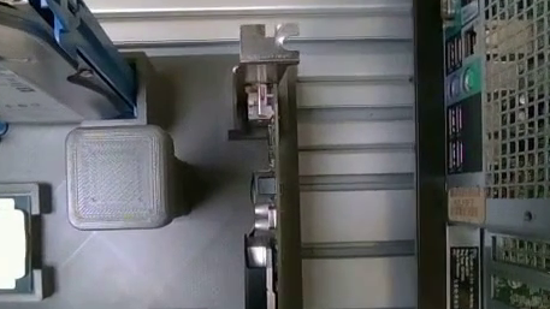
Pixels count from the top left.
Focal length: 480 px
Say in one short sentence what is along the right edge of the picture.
It is the back of a computer case with ports and a perforated metal panel.
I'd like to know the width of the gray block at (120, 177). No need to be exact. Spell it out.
Three centimetres
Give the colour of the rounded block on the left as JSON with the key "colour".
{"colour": "grey"}
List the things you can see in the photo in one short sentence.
There is a drive in a blue caddy, a grey block with rounded corners, a bright square in a grey holder, an upright circuit card with a metal bracket, and a computer case with ports.
